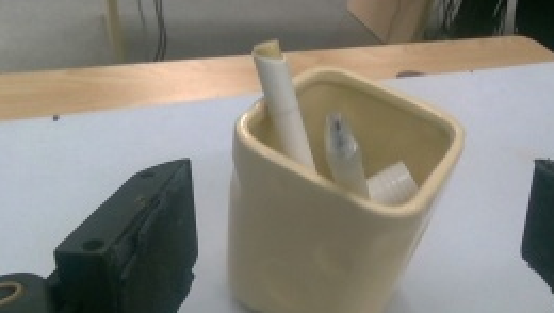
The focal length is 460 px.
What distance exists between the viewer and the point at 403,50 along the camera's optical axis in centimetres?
55.9

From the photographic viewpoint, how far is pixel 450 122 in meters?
0.203

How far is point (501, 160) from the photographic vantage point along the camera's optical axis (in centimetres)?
37.1

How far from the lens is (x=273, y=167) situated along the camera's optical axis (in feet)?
0.561

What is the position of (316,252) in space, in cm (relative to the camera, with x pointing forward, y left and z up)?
(18.0, -1.6, -3.8)

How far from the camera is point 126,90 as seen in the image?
427 mm

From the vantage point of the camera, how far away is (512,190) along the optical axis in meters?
0.344

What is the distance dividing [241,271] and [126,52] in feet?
5.094

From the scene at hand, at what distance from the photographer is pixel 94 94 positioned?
0.416 metres

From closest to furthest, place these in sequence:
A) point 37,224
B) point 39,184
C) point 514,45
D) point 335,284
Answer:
point 335,284, point 37,224, point 39,184, point 514,45

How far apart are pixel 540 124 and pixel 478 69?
0.140 metres

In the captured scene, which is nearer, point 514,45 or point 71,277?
point 71,277

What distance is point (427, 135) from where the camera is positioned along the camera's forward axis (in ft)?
0.701

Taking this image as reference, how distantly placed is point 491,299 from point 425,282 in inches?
1.60

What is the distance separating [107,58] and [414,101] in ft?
5.540

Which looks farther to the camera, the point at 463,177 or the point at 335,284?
the point at 463,177

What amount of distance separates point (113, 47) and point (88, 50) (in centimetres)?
21.9

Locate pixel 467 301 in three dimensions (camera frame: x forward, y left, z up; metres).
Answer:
(0.260, -0.113, -0.085)

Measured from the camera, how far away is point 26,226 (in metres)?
0.275

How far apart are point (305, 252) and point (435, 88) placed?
32.4cm

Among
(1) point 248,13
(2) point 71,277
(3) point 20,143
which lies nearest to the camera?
(2) point 71,277

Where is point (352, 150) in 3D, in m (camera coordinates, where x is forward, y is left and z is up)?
(0.151, -0.025, 0.002)

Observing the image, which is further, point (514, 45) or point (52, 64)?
point (52, 64)
